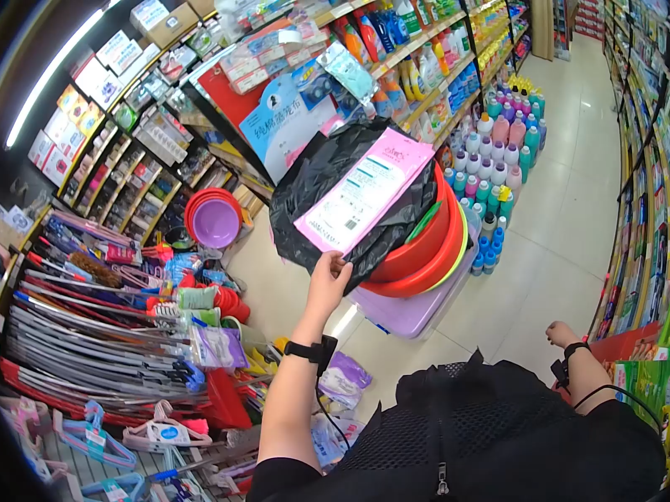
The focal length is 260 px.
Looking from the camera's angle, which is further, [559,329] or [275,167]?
[275,167]

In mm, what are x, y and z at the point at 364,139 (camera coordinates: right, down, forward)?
(84, -333, 719)

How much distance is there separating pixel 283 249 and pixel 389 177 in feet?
1.120

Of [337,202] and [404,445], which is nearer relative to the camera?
[404,445]

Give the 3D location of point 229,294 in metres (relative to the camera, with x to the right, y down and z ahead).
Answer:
(-0.815, 0.335, 1.846)

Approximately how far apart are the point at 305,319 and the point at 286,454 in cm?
23.3

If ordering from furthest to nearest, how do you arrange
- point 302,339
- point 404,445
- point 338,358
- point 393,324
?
point 338,358, point 393,324, point 302,339, point 404,445

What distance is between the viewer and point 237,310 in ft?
6.065

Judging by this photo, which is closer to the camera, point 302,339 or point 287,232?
point 302,339

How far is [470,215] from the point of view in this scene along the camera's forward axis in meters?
0.939

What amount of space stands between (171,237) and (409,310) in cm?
236.9

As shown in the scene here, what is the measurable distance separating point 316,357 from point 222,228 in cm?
213.5

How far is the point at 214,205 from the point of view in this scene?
7.380 feet

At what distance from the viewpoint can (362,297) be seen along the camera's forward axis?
42.05 inches

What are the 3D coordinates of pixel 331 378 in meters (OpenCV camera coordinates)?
(-0.033, 0.743, 1.371)

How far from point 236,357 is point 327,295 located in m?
1.108

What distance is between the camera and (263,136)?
59.7 centimetres

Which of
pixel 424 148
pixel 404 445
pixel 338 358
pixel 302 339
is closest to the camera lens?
pixel 404 445

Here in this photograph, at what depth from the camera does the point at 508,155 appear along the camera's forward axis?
1235mm

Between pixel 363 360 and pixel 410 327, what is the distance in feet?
2.043

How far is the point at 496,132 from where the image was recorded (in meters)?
1.332

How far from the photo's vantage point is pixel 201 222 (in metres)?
2.243

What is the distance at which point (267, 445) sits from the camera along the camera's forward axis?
0.305m
